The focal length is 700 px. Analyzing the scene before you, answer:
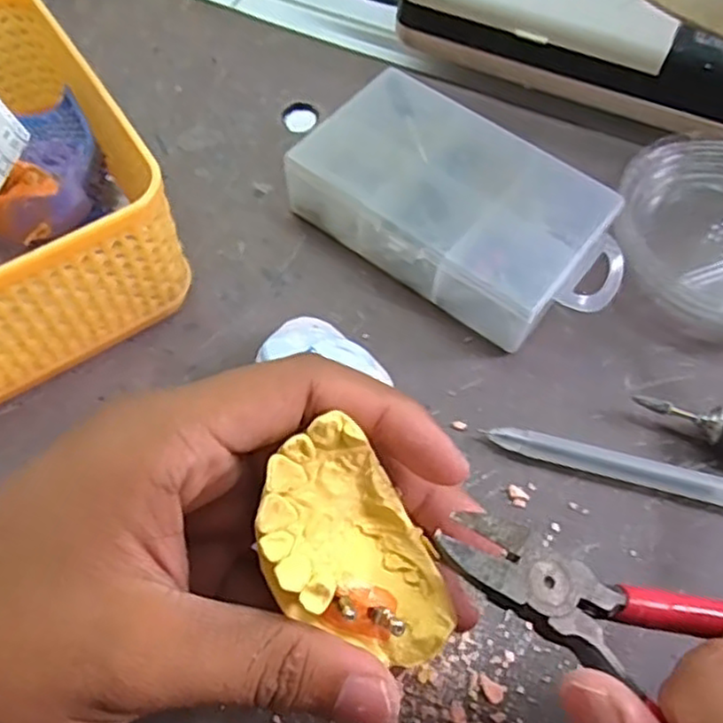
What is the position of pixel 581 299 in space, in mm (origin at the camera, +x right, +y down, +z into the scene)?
(84, -24, 268)

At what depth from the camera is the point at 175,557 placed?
162mm

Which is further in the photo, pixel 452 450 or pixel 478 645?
pixel 478 645

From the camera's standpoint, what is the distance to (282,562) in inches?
6.31

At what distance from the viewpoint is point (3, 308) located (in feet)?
0.729

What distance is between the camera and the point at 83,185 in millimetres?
262

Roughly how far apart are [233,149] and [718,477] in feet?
0.795

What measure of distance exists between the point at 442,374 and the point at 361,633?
0.121 meters

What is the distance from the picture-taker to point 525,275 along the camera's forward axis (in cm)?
25.8

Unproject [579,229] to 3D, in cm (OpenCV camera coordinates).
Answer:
(8.2, -5.0, 26.6)

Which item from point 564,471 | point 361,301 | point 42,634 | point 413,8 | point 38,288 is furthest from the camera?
point 413,8

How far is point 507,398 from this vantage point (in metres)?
0.266

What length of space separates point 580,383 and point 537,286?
1.72 inches

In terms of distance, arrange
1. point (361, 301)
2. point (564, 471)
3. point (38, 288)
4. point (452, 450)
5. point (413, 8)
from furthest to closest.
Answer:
point (413, 8), point (361, 301), point (564, 471), point (38, 288), point (452, 450)

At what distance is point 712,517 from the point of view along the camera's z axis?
0.249 m

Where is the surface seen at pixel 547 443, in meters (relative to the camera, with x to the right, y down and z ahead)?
(0.066, 0.029, 0.250)

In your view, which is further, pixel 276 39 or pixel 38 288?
pixel 276 39

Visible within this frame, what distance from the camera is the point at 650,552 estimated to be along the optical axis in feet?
0.791

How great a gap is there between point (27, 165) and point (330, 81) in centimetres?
15.1

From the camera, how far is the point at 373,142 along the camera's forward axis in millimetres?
282

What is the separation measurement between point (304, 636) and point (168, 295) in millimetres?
150

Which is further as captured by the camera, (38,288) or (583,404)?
(583,404)

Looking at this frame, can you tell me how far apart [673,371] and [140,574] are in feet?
0.702
